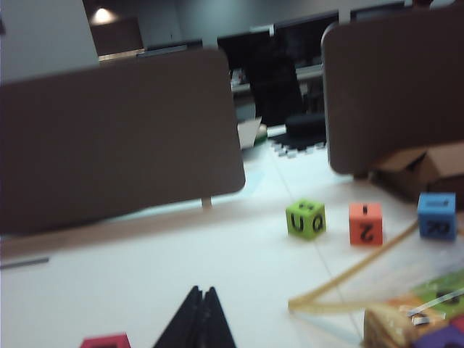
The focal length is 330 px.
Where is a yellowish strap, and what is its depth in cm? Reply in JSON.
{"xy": [342, 277], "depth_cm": 47.9}
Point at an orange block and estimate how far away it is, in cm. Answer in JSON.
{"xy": [366, 224], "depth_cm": 53.8}
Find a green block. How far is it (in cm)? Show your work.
Position in the image: (304, 220)
Endpoints: (305, 199), (305, 239)
Apparent size = 239 − 199 = 40 px
Real size ≈ 7.3 cm
Depth = focal length × real size ÷ apparent size = 330 × 7.3 ÷ 40 = 60.2 cm
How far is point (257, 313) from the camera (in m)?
0.444
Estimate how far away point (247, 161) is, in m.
1.083
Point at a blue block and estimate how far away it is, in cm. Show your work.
Position in the image: (436, 214)
Endpoints: (436, 193), (436, 239)
Apparent size = 239 − 193 = 46 px
Real size ≈ 7.6 cm
Depth = focal length × real size ÷ apparent size = 330 × 7.6 ÷ 46 = 54.5 cm
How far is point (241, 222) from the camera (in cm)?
69.3
